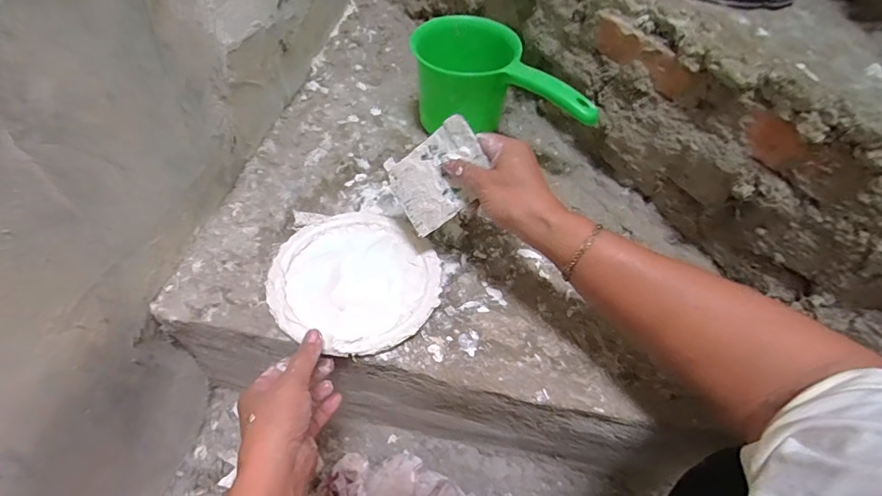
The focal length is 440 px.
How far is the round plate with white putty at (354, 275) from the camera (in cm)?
47.0
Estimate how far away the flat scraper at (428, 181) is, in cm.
44.0
